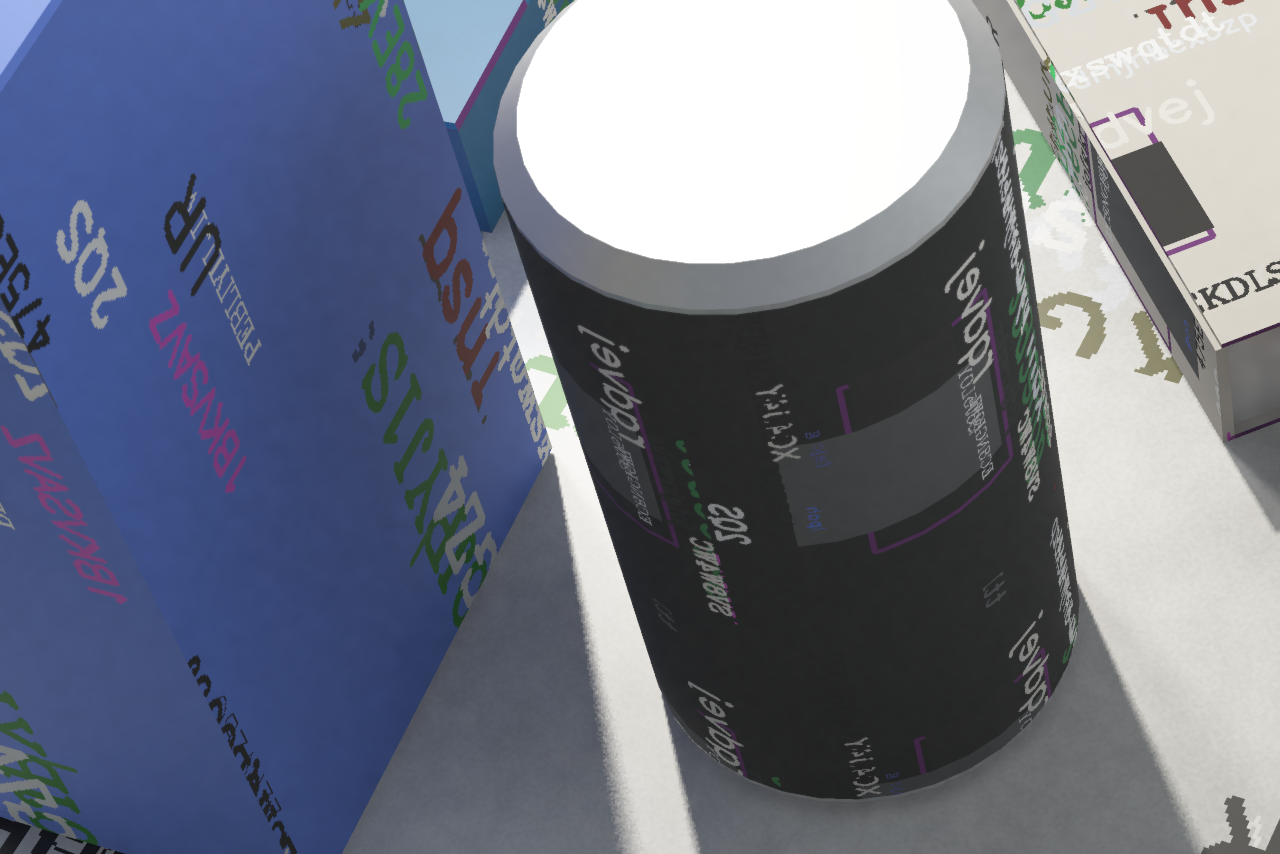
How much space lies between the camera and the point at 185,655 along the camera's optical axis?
45.7cm

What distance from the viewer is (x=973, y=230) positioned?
1.384 ft

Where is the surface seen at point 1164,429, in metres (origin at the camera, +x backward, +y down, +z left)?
(-0.536, 0.000, -0.083)

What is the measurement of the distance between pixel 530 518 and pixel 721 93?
136 mm

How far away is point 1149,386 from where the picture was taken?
542 millimetres

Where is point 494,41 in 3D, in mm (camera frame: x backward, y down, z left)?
(-578, -66, 25)

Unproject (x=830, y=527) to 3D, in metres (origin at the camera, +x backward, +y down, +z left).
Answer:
(-0.447, 0.013, -0.025)

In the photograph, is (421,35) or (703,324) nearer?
(703,324)

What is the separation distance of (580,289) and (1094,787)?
128mm

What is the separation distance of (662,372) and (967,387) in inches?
1.65

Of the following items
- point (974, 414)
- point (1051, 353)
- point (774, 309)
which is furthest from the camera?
point (1051, 353)

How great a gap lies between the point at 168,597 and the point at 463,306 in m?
0.084

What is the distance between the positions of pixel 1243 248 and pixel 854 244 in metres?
0.132

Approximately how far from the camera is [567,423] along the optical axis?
560 millimetres

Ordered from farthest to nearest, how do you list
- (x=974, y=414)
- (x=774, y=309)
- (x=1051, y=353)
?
(x=1051, y=353), (x=974, y=414), (x=774, y=309)

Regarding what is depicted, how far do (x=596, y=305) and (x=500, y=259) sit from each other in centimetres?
16.5

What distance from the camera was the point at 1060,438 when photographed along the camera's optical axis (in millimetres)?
539

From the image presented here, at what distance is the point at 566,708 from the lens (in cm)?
52.5

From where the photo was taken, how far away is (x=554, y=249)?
422 mm

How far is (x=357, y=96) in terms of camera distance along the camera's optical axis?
46.9 centimetres

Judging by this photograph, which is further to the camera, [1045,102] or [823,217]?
[1045,102]

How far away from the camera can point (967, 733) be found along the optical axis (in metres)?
0.492

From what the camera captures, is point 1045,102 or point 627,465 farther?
point 1045,102
